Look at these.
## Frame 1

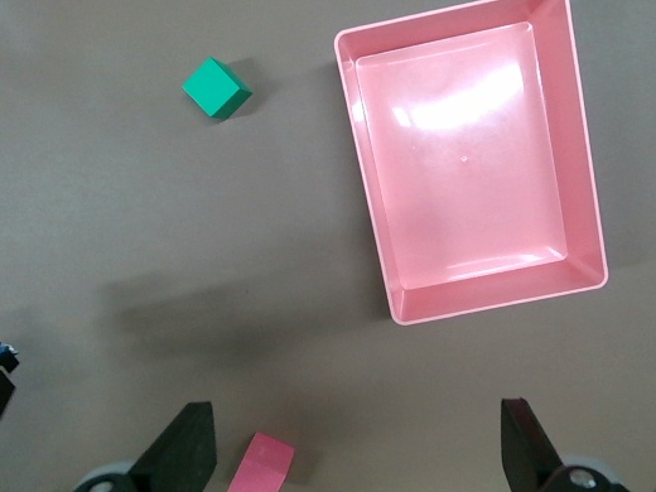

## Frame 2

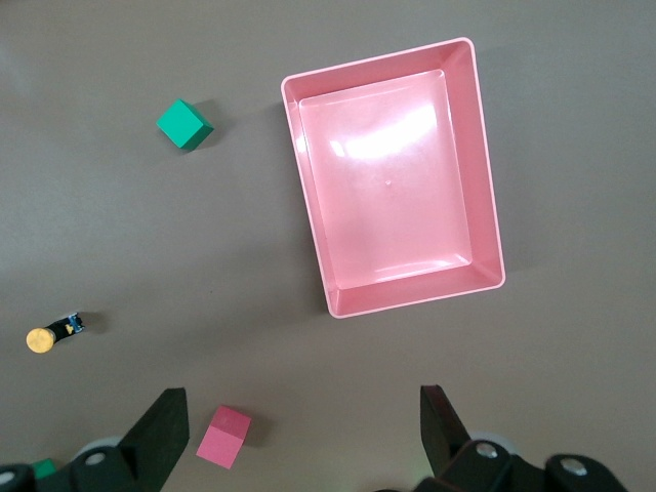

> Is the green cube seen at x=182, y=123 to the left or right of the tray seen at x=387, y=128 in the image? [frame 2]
Left
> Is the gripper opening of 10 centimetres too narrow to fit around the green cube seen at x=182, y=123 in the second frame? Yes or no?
No
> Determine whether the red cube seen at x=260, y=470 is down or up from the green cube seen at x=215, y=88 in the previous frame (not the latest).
Down
